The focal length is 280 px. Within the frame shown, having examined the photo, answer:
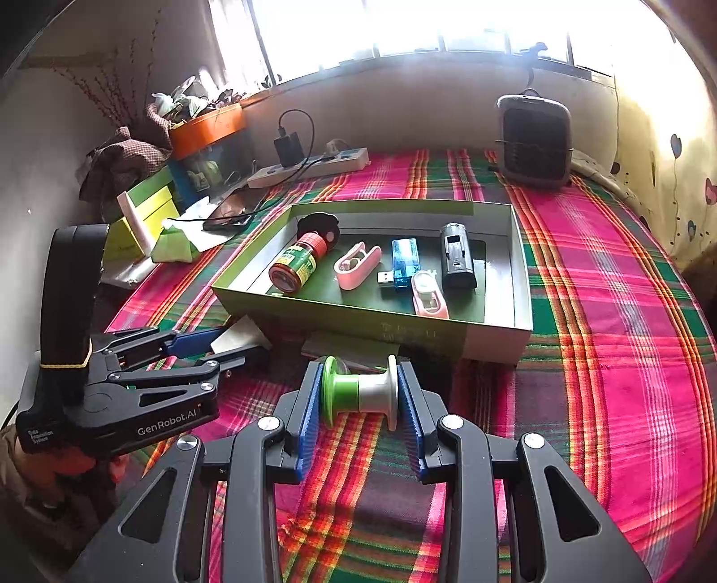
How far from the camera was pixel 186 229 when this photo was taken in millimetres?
322

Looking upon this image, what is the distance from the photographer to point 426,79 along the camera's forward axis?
413mm

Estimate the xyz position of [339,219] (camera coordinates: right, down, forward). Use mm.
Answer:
(-19, -90, 292)

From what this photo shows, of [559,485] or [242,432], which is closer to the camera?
[559,485]

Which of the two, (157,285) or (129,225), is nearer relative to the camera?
(157,285)

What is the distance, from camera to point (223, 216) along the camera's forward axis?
0.364 m

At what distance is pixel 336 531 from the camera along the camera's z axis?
0.103 meters

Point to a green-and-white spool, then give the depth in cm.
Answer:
[359,392], 10.8 cm

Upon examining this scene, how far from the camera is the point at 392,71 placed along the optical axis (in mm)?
424

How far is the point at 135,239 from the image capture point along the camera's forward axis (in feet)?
1.421

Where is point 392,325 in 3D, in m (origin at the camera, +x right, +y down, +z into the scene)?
(0.021, 0.014, 0.161)

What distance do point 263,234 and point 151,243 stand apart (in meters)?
0.355

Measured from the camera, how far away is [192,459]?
2.25 inches

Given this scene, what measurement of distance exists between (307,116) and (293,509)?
711 mm

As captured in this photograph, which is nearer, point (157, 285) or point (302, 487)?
point (302, 487)

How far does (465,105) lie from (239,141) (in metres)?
0.564

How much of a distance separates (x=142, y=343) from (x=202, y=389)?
0.085 metres

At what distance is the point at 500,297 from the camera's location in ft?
0.617
